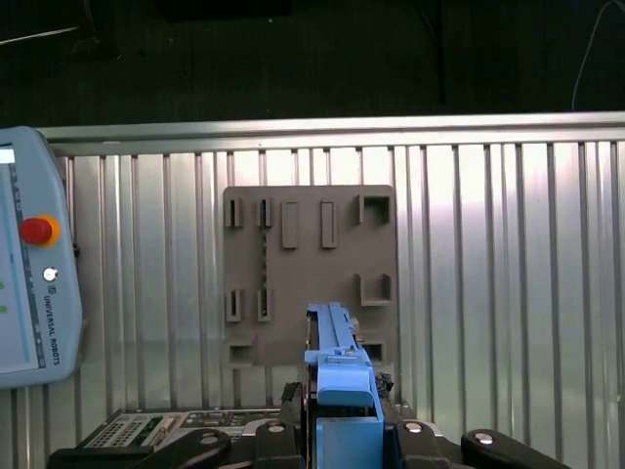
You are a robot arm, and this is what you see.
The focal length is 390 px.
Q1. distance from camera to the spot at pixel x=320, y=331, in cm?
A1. roughly 18.6 centimeters

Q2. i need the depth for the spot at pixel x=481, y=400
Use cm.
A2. roughly 47.5 centimeters

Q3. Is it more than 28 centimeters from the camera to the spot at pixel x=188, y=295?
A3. yep

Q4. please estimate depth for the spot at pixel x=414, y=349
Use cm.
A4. roughly 47.5 centimeters

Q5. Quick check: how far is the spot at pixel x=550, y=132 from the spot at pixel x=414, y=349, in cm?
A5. roughly 31.7 centimeters

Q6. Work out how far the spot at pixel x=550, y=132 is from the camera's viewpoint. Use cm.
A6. roughly 47.4 centimeters

